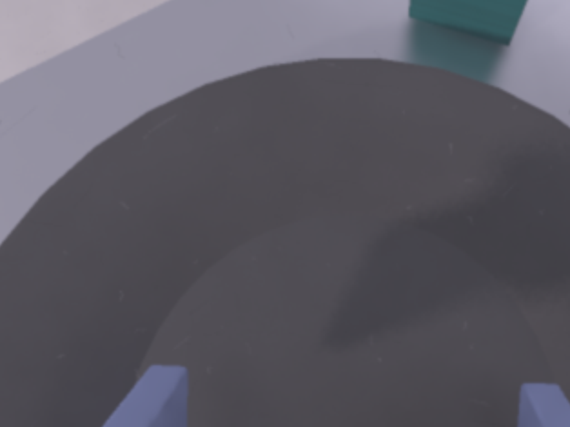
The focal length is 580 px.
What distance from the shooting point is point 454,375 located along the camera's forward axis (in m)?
0.165

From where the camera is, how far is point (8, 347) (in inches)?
6.82

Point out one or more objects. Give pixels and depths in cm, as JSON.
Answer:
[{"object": "plate", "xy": [353, 298], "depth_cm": 17.4}]

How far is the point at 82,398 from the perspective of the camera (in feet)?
0.577

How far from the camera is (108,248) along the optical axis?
180 millimetres

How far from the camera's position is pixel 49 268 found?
177 millimetres

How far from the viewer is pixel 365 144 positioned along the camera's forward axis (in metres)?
0.177

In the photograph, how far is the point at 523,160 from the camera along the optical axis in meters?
0.163

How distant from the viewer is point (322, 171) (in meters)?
0.180
